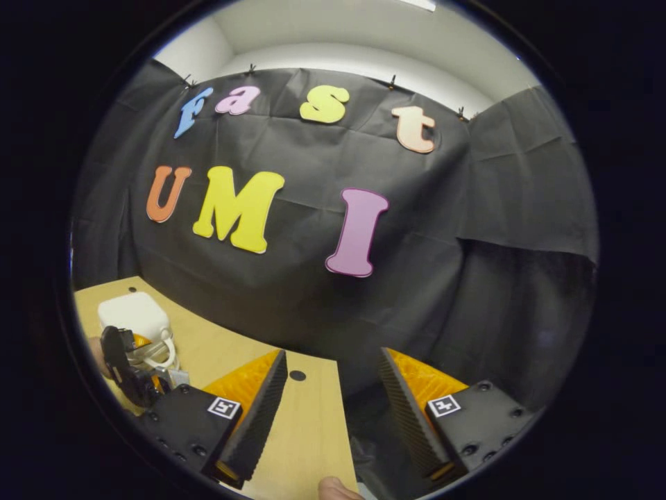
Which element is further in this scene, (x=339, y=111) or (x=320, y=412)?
(x=339, y=111)

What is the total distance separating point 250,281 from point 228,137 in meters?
0.666

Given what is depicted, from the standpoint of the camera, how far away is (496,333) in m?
0.560

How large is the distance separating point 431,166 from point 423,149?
94mm

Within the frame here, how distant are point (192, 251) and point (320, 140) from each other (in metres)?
0.675

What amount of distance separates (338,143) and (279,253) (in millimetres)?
501

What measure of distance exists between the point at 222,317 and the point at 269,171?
0.657 m

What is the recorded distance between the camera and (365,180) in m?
0.762

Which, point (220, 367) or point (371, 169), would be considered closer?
point (220, 367)

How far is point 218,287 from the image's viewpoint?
772 millimetres

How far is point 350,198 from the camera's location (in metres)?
0.744

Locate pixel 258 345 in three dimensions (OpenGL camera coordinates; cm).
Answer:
(-28.8, -41.0, -77.3)

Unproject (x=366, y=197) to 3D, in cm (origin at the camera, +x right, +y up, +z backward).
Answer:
(11.4, 20.3, -74.8)

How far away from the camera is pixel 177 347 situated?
1.871 ft

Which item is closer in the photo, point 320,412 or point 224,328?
point 320,412

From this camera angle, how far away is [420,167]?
0.767m

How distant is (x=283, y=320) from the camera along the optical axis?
775 millimetres

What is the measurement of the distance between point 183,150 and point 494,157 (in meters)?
1.316

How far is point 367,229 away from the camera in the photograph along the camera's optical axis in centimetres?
74.7

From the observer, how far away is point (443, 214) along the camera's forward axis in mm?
812

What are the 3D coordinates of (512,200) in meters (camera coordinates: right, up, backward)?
(0.629, 0.219, -0.605)
